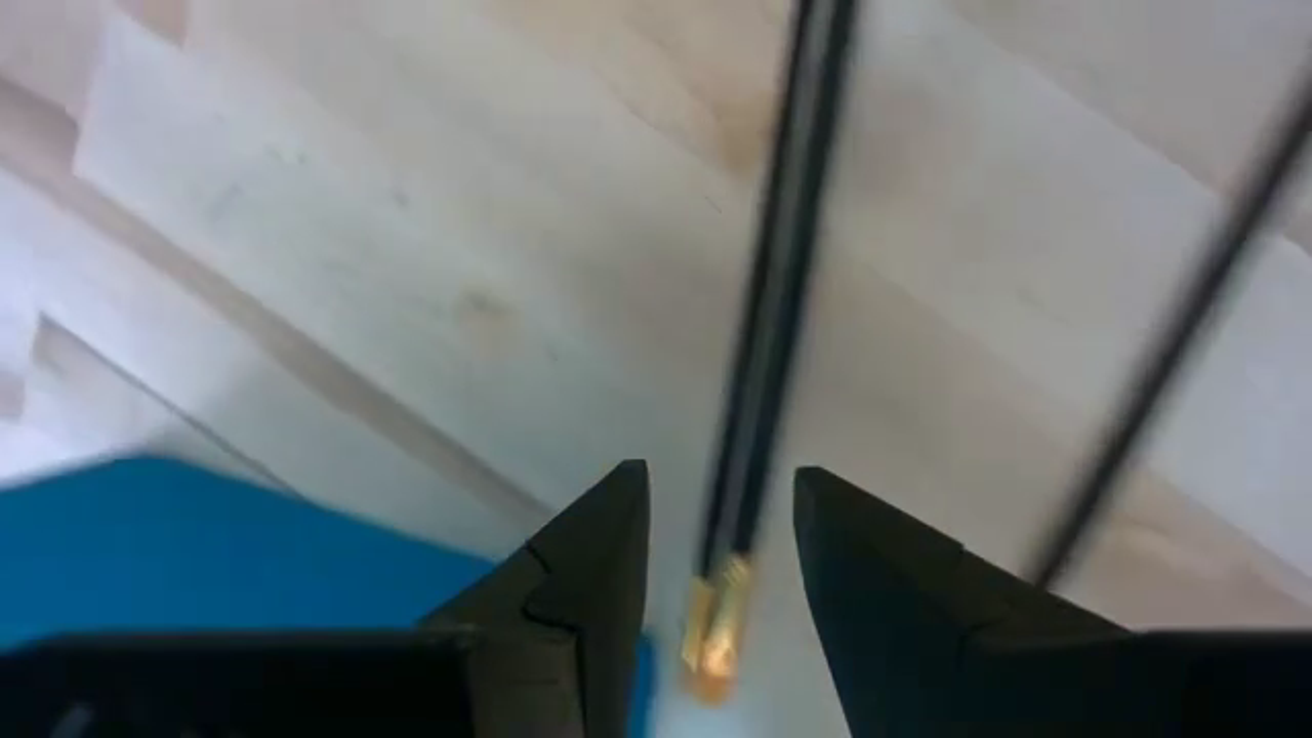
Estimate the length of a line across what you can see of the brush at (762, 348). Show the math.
Actual size ~ 1.2 cm
Edge pixels: (738, 344), (794, 354)
Size in pixels = sqrt((794 - 738)**2 + (354 - 344)**2) = 57 px
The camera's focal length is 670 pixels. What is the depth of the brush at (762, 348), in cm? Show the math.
Depth = focal length * actual size / size in pixels = 670 * 1.2 / 57 = 14.1 cm
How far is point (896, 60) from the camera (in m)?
0.12
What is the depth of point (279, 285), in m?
0.16
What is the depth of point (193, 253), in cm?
16.3
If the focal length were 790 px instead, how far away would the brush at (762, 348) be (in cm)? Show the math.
Depth = focal length * actual size / size in pixels = 790 * 1.2 / 57 = 16.6 cm
